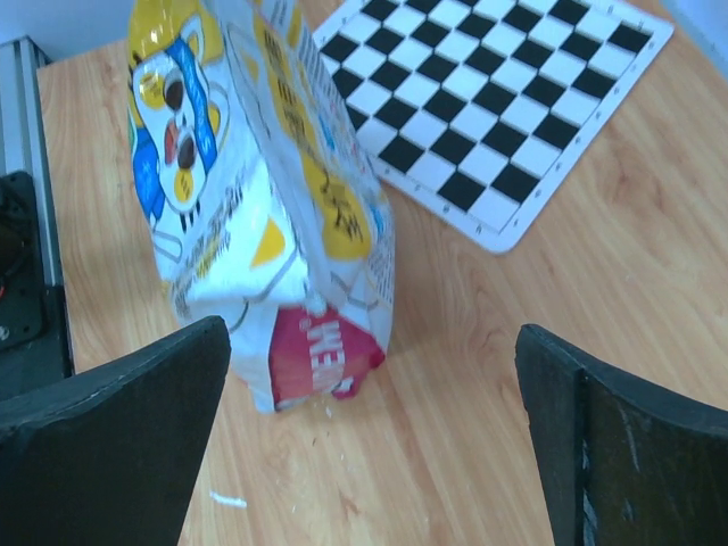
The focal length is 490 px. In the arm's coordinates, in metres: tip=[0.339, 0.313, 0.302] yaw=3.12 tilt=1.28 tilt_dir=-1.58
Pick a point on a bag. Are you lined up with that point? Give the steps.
Bag: pixel (265, 207)
Spot straight below the gripper: (403, 425)
Error right in the image ~ -0.049 m
Error up in the image ~ 0.065 m
Image right, in the arm's axes = (cos(yaw), sin(yaw)) = (cos(3.12), sin(3.12)) = (-1.000, 0.022)
Image up, in the arm's axes = (-sin(yaw), cos(yaw)) = (-0.022, -1.000)
Move = error right * image right + error up * image up = -0.049 * (-1.000, 0.022) + 0.065 * (-0.022, -1.000) = (0.048, -0.066) m
New position = tip + move = (0.339, 0.313) + (0.048, -0.066) = (0.387, 0.247) m
Length of the move = sqrt(0.048**2 + (-0.066)**2) = 0.082 m
Lined up (within 0.02 m)? 0.082 >= 0.02, so no
